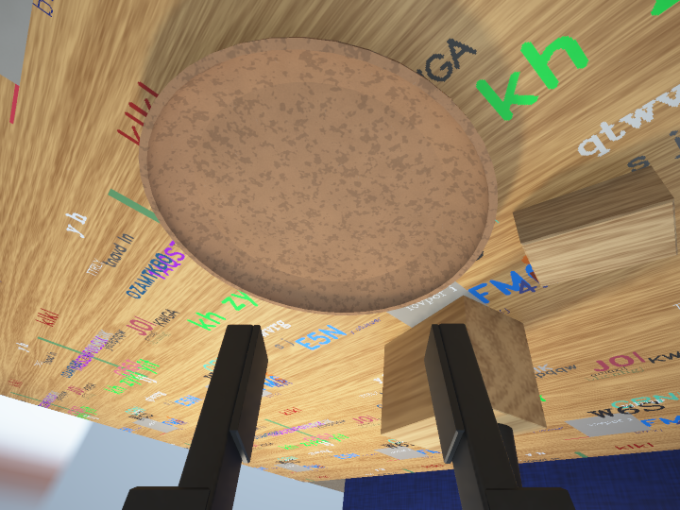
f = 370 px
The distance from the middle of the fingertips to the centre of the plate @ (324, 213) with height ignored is 1 inch.
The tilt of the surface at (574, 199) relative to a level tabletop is 90°.
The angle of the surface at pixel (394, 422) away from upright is 0°.
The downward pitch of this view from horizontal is 40°.
